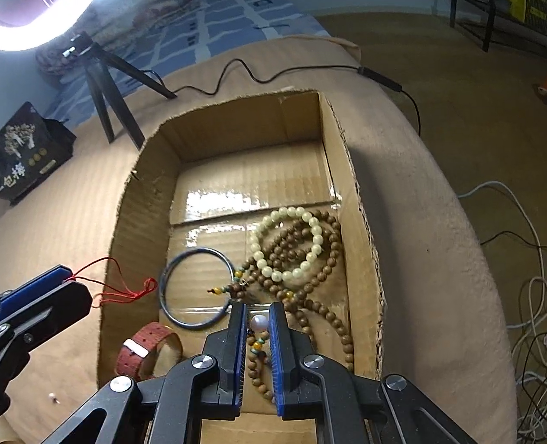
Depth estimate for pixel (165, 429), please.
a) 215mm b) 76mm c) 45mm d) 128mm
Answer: c) 45mm
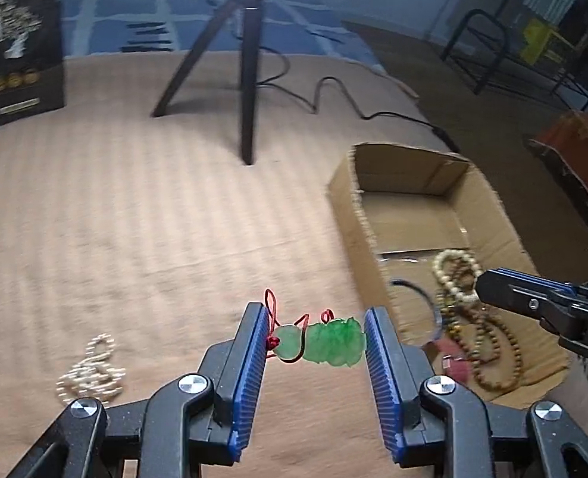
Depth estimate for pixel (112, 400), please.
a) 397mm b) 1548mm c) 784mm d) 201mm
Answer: d) 201mm
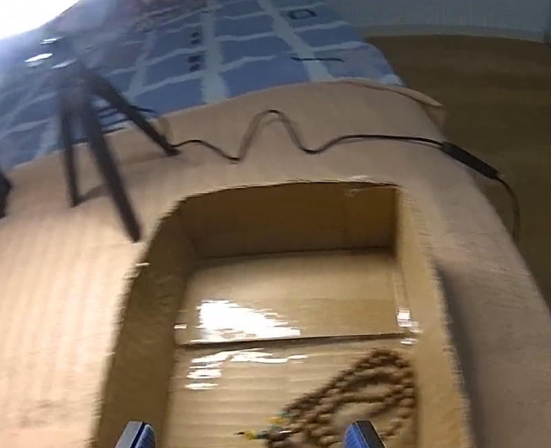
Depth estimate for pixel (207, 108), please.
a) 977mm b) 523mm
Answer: b) 523mm
